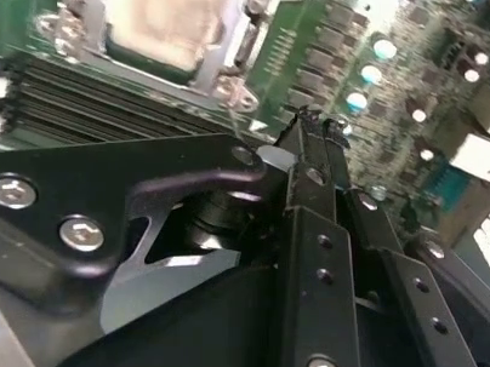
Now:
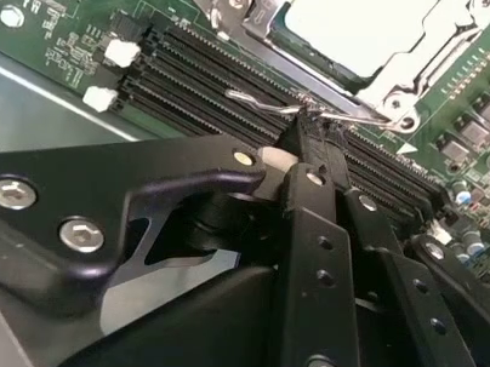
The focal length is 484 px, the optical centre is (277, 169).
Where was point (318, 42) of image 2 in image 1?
[145, 51]
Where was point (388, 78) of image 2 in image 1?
[210, 68]
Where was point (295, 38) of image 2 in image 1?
[126, 50]
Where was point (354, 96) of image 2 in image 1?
[189, 88]
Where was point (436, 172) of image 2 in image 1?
hidden
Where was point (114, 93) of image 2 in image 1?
[1, 120]
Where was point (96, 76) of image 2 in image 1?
out of view
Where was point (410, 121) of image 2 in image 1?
[250, 100]
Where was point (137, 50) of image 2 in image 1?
[7, 83]
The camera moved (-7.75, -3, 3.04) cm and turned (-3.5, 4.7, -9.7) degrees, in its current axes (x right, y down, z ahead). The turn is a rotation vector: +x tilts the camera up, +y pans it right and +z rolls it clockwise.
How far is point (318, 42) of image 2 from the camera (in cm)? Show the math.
Same point in image 1: (145, 51)
Lens distortion: small
Corrected for the turn = (145, 51) rotated by (3.5, -4.7, 9.7) degrees = (124, -9)
Shift in x = 124 - 318 = -194 px
Pixels from centre = 124 - 277 = -153 px
Depth = (focal length * move right - pixels from centre * move ahead) / shift = (484 * (-7.75) - (-153) * 3.04) / (-194) = (-3751 - (-465.12)) / (-194) = -3285.88 / (-194) = 16.9 cm
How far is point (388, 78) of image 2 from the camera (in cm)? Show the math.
Same point in image 1: (210, 68)
Lens distortion: small
Corrected for the turn = (210, 68) rotated by (3.5, -4.7, 9.7) degrees = (189, 22)
Shift in x = 189 - 388 = -199 px
Pixels from centre = 189 - 277 = -88 px
Depth = (focal length * move right - pixels from centre * move ahead) / shift = (484 * (-7.75) - (-88) * 3.04) / (-199) = (-3751 - (-267.52)) / (-199) = -3483.48 / (-199) = 17.5 cm
